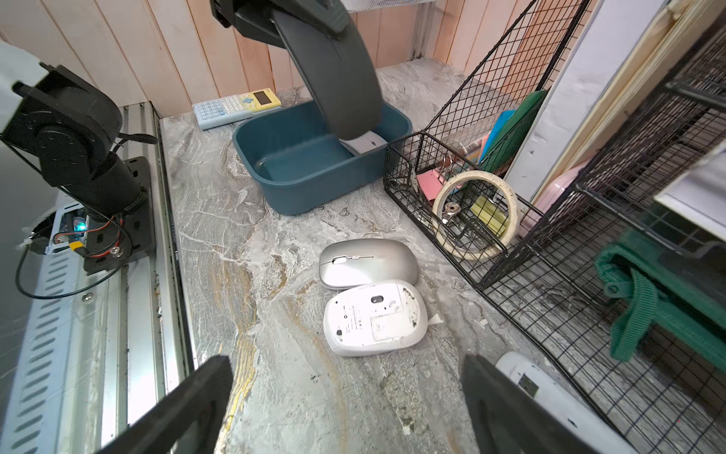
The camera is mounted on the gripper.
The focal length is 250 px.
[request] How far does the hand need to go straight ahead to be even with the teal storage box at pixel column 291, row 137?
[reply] ~37.5 centimeters
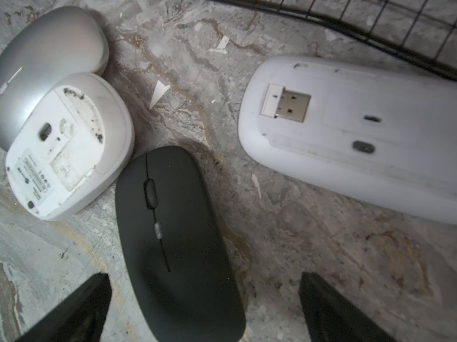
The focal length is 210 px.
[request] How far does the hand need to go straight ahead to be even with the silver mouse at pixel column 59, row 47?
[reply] ~8.8 centimeters
